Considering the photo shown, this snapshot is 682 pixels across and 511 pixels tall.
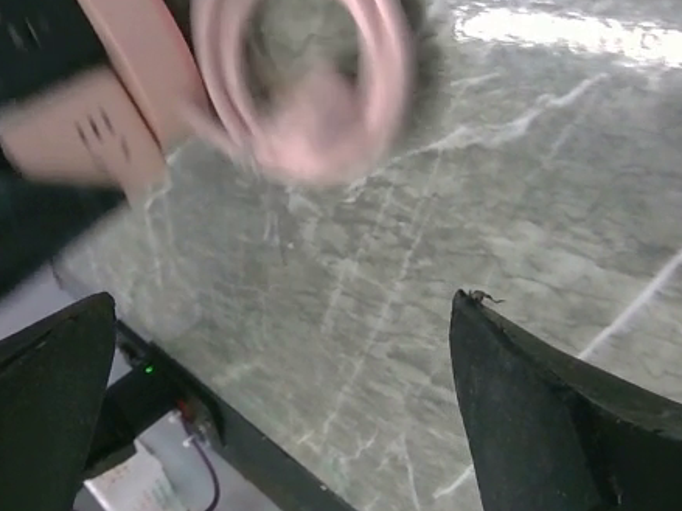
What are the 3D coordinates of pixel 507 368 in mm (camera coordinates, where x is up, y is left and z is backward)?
(-19, -28, -107)

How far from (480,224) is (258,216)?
148 millimetres

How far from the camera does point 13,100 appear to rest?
0.764 feet

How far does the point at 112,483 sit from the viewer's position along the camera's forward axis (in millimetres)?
1006

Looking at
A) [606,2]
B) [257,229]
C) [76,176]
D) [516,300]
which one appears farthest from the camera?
[257,229]

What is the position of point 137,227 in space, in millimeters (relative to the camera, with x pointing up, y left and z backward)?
(23, 167, -490)

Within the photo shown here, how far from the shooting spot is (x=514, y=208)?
20.9cm

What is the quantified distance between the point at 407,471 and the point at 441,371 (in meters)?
0.112

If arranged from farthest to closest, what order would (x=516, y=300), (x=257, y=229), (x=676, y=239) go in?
(x=257, y=229) > (x=516, y=300) > (x=676, y=239)

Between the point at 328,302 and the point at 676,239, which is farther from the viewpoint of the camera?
the point at 328,302

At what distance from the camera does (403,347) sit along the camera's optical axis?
30.5 centimetres

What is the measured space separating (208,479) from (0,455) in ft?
2.572

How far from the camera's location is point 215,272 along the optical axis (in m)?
0.425

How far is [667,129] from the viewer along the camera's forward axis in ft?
0.527

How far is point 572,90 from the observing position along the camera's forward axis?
172 mm

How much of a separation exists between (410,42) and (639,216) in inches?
3.49

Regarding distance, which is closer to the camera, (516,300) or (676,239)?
(676,239)

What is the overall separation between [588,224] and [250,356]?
31.9cm

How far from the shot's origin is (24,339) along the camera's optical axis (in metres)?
0.107

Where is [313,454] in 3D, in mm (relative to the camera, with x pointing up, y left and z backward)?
(-155, 22, -482)

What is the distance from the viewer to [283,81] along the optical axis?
10.14 inches

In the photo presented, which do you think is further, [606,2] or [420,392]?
[420,392]

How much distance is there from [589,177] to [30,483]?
163mm
